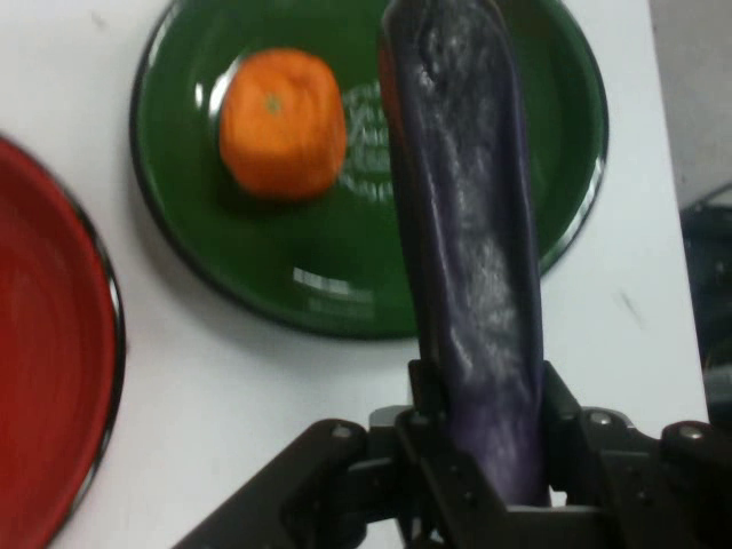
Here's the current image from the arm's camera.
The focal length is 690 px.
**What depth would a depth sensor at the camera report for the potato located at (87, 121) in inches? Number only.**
Not in frame.

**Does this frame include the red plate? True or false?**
True.

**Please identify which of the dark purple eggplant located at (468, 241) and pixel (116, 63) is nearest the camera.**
dark purple eggplant located at (468, 241)

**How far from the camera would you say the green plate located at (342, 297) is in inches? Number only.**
13.1

